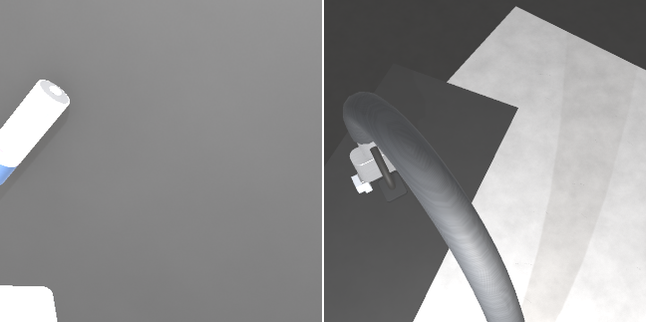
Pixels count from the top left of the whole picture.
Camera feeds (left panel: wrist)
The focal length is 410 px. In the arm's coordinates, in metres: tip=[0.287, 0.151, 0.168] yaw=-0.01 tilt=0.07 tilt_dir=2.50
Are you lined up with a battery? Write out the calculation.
Battery: pixel (21, 132)
Going straight down, the gripper lands at: (226, 168)
Gap right in the picture ≈ -0.082 m
Gap up in the picture ≈ 0.017 m
Picture right, in the arm's axes = (cos(yaw), sin(yaw)) = (cos(-0.01), sin(-0.01)) = (1.000, -0.010)
Picture up, in the arm's axes = (-sin(yaw), cos(yaw)) = (0.010, 1.000)
Move = gap right × picture right + gap up × picture up = -0.082 × (1.000, -0.010) + 0.017 × (0.010, 1.000) = (-0.082, 0.018) m
New position = tip + move = (0.287, 0.151) + (-0.082, 0.018) = (0.205, 0.169) m
Length of the move = √((-0.082)² + 0.018²) = 0.084 m
Lined up (within 0.02 m)? 0.084 ≥ 0.02, so no
